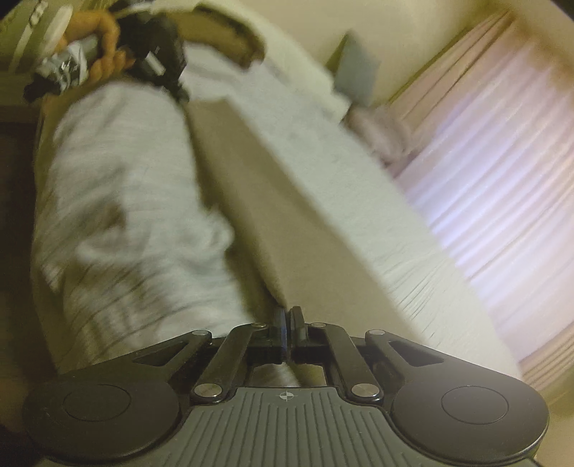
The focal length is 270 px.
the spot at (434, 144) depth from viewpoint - 1694 mm
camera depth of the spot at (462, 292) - 853 mm
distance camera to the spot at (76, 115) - 190 mm
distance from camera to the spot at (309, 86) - 1171 mm
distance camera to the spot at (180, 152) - 234 mm
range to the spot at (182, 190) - 202 mm
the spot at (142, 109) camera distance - 239 mm
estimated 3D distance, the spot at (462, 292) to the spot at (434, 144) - 1361 mm
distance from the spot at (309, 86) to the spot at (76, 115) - 1249 mm
